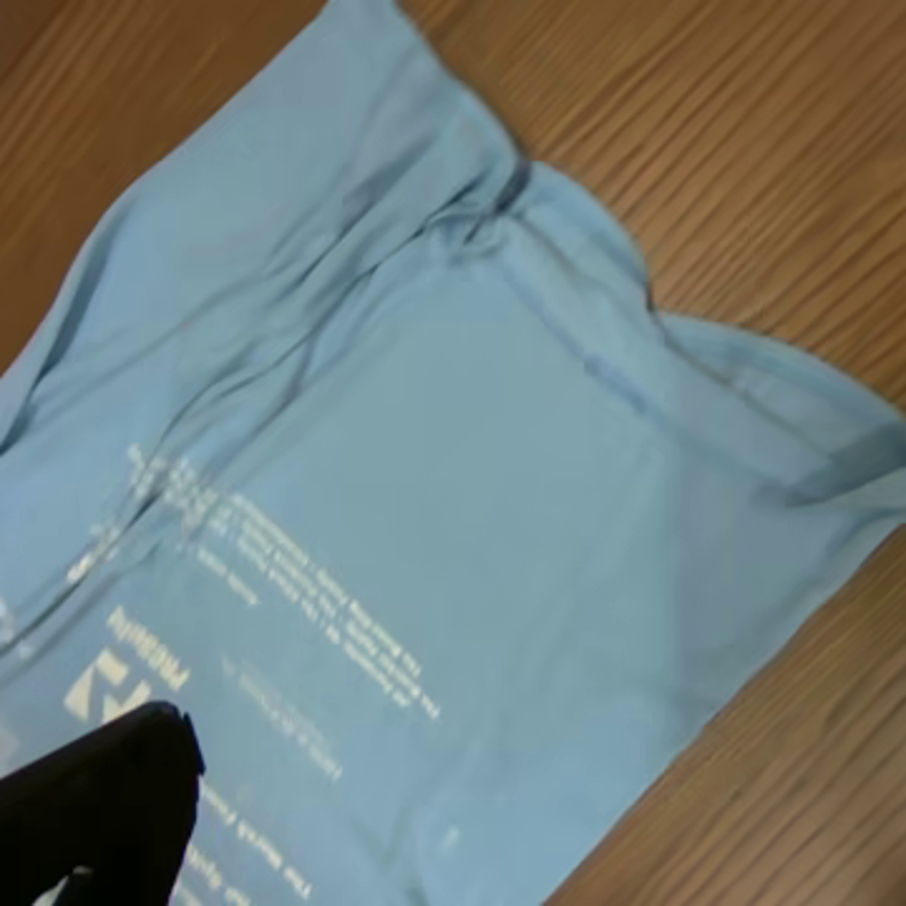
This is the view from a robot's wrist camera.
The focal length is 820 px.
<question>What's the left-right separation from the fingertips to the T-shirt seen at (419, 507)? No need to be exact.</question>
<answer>0.08 m left</answer>
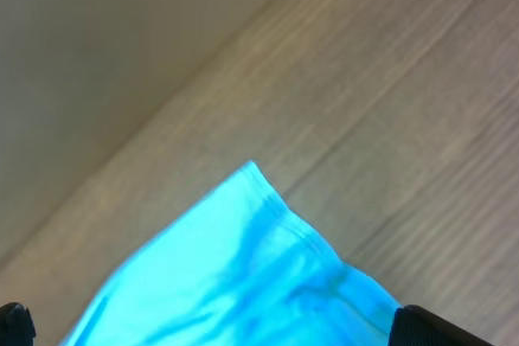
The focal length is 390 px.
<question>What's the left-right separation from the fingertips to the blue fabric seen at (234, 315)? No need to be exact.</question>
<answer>0.02 m right</answer>
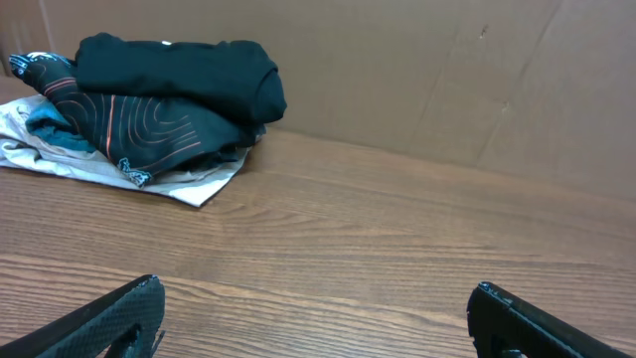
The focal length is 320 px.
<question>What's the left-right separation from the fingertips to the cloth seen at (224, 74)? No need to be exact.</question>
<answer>0.11 m left</answer>
